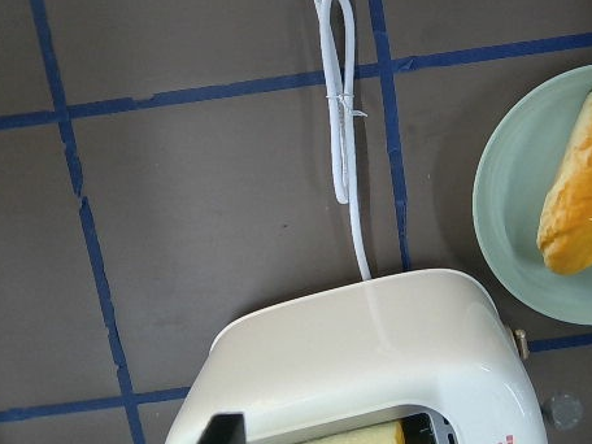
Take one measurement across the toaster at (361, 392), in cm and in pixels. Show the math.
True span ≈ 21.3 cm
Endpoints: (188, 392), (534, 392)
Span in pixels = 534 − 188 = 346 px
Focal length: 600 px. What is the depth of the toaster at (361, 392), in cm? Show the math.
Distance = focal length × true span ÷ span in pixels = 600 × 21.3 ÷ 346 = 36.9 cm
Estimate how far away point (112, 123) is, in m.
0.455
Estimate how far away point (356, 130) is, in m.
0.459
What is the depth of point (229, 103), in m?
0.453
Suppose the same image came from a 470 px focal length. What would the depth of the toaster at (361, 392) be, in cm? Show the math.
Distance = focal length × true span ÷ span in pixels = 470 × 21.3 ÷ 346 = 28.9 cm
